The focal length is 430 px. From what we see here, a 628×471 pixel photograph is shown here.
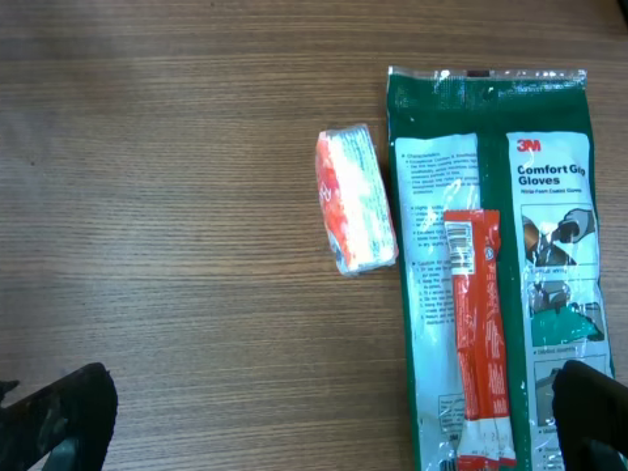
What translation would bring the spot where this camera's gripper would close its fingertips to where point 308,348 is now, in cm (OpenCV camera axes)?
(-0.8, 3.3, 15.9)

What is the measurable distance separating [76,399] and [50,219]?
0.678 ft

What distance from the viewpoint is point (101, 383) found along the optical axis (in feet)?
0.29

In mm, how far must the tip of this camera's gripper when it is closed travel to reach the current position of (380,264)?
120

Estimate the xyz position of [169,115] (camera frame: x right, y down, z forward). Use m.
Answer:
(-0.087, -0.073, 0.263)

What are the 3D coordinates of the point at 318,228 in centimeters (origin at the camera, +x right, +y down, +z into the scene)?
(0.3, -0.4, 26.1)

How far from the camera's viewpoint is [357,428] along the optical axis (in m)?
0.25

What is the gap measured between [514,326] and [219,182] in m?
0.20

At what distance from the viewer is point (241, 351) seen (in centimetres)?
25.2

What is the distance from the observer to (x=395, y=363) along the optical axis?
25.6cm

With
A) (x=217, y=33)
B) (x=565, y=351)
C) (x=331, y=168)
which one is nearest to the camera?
(x=331, y=168)

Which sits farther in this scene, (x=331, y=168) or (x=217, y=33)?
(x=217, y=33)

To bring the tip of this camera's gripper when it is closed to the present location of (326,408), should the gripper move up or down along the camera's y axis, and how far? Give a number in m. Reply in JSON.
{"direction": "down", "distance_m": 0.069}

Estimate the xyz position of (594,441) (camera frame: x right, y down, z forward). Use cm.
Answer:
(5.0, 3.7, 7.2)

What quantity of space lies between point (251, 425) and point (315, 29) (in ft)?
0.81

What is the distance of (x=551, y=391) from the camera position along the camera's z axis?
8.4 centimetres

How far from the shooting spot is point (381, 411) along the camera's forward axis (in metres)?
0.25

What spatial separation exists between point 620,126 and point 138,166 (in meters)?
0.32

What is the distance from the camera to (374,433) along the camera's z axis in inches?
9.89

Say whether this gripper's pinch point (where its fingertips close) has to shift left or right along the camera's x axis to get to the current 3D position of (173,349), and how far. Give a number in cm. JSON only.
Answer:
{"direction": "left", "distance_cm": 8.5}

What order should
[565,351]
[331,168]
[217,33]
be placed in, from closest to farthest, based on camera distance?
[331,168] → [565,351] → [217,33]

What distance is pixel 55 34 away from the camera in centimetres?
26.3

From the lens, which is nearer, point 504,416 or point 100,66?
point 504,416

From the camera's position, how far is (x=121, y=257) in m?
0.25

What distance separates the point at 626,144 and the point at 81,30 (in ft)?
1.19

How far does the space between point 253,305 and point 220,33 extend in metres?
0.17

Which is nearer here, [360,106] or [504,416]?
[504,416]
